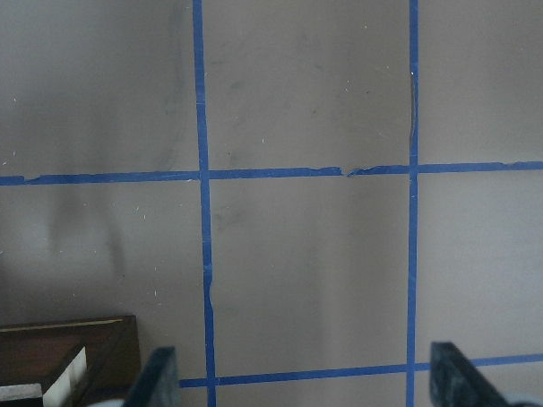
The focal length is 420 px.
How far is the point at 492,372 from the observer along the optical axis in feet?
1.70

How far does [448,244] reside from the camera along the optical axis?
49.3 centimetres

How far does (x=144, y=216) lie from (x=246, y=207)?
113mm

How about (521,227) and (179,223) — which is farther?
(521,227)

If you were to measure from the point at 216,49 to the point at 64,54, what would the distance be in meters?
0.16

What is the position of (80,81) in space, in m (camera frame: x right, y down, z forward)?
(-0.201, -0.129, 0.435)

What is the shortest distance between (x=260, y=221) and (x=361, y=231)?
118 mm

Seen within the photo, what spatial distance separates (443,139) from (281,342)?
301 mm

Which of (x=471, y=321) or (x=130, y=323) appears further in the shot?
(x=471, y=321)

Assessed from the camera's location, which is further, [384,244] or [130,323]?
[384,244]

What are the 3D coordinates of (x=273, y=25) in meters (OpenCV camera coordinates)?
(0.002, -0.192, 0.448)

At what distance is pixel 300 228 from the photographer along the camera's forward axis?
475 mm

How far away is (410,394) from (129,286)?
14.19 inches

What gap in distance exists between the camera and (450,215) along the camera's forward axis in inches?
19.28

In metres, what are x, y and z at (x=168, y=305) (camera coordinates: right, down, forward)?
(-0.117, 0.115, 0.469)

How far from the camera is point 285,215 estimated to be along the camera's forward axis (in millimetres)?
471

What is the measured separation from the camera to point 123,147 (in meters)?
0.45

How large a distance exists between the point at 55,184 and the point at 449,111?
1.458 feet

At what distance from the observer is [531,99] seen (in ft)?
1.59

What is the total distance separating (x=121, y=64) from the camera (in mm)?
437

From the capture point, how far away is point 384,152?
0.47m
